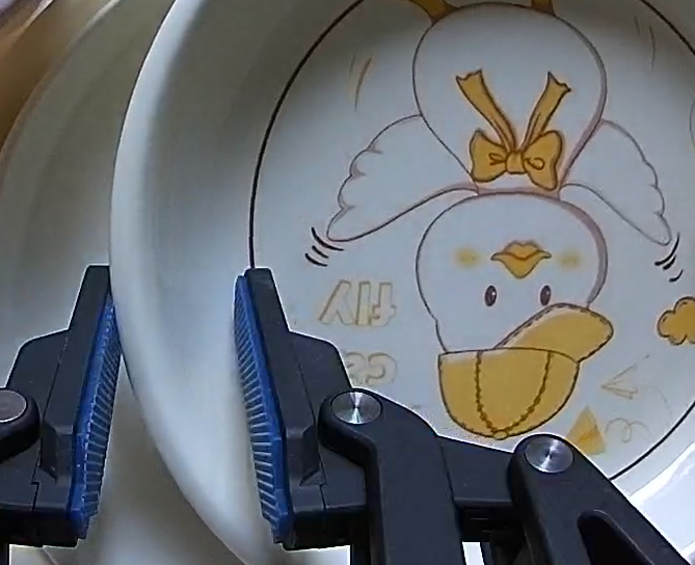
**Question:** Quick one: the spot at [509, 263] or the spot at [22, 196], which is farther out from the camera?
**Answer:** the spot at [509, 263]

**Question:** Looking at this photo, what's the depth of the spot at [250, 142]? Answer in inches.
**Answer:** 5.2 inches

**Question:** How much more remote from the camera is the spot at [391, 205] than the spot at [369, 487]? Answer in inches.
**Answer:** 2.5 inches

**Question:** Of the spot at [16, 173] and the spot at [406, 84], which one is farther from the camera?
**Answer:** the spot at [406, 84]

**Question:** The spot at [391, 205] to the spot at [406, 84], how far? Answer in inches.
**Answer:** 1.1 inches

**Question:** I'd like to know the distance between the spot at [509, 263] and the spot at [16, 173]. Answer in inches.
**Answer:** 4.3 inches

